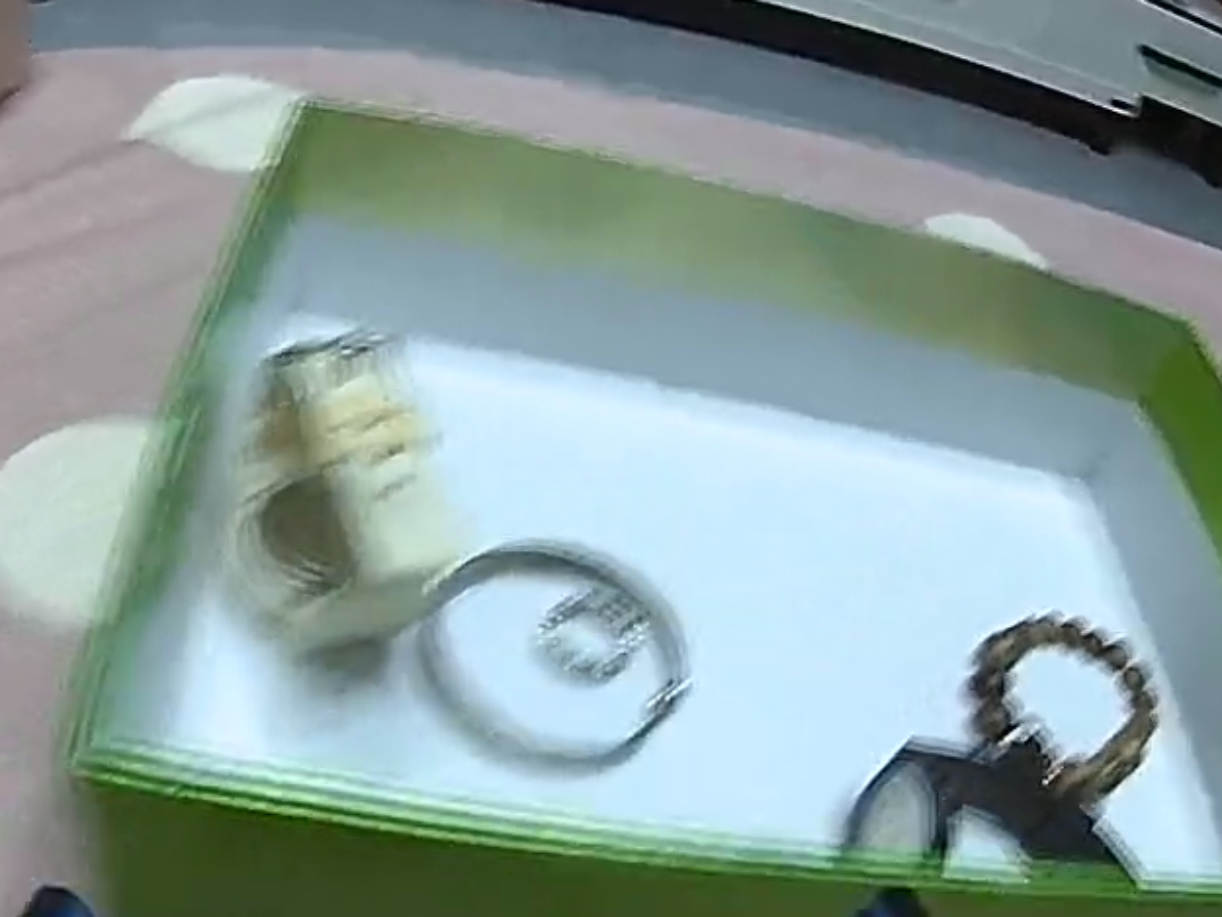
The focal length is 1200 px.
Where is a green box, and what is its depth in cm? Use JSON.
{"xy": [257, 876], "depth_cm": 17.3}
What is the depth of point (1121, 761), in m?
0.279
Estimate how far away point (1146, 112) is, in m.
1.984
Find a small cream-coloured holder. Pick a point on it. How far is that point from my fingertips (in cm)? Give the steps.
Where the fingertips would meet: at (466, 896), depth: about 13.1 cm
Small cream-coloured holder: at (345, 540), depth: about 23.4 cm
Ahead = object depth - fingertip depth = 23.4 - 13.1 = 10.3 cm
Right of the fingertips: about -2.4 cm
Down from the fingertips: about -4.3 cm
Distance = sqrt(ahead^2 + right^2 + down^2) = sqrt(10.3^2 + (-2.4)^2 + (-4.3)^2) = 11.4 cm
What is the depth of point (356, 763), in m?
0.246
